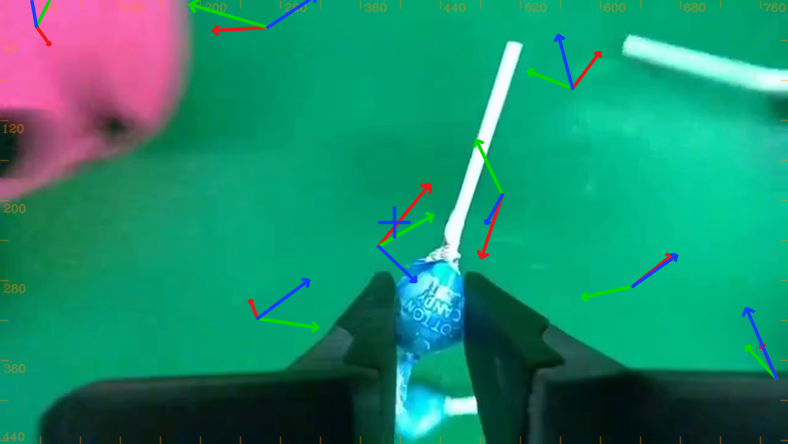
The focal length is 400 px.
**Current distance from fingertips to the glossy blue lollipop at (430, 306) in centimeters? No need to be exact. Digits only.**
2

